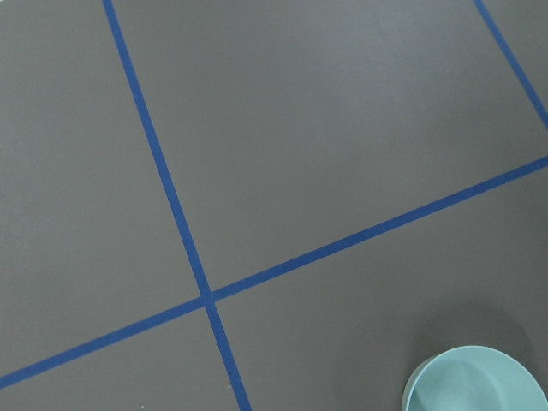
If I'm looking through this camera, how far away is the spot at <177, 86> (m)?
0.428
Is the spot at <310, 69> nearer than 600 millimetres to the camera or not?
Yes.
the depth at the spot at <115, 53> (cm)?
43.5
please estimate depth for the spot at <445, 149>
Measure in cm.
41.9
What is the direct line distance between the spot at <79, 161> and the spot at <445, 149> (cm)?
38.2
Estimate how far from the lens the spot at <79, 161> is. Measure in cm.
41.0
